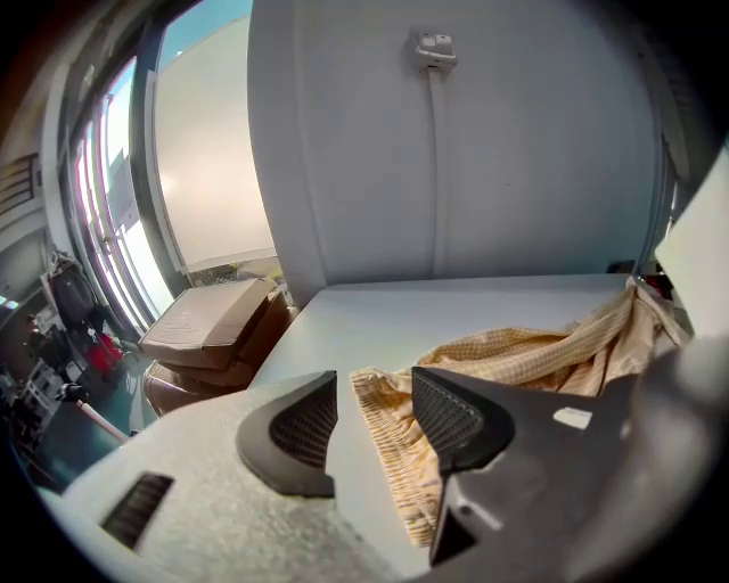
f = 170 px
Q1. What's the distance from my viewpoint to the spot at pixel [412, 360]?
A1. 20.1cm

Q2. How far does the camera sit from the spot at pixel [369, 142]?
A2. 26.9cm

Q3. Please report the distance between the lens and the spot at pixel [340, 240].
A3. 35.9cm

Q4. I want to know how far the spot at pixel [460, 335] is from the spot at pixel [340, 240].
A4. 29.0cm

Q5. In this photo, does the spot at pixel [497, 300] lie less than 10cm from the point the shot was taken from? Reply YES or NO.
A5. NO

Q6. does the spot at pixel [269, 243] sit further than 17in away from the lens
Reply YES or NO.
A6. YES

